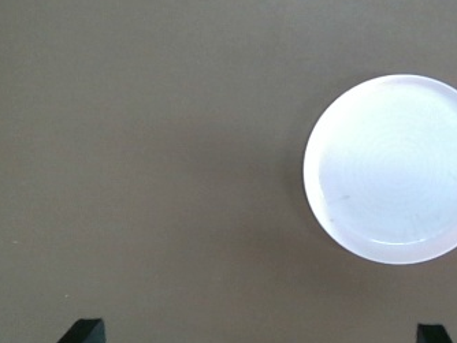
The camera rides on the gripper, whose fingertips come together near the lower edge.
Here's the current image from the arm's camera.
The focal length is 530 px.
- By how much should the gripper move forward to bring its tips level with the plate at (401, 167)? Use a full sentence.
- The axial distance from the jaws to the plate at (401, 167) is 35.9 cm.
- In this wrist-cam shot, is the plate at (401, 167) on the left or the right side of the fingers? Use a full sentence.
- With the gripper as reference, the plate at (401, 167) sits to the right.
